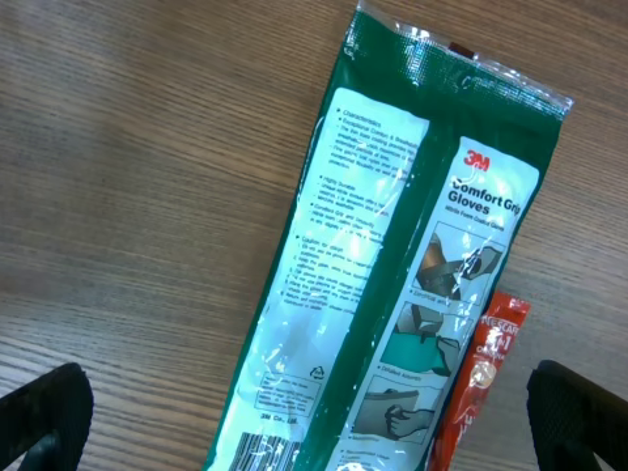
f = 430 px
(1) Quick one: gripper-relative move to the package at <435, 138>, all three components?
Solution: Right 6.6 cm / up 2.1 cm / forward 15.3 cm
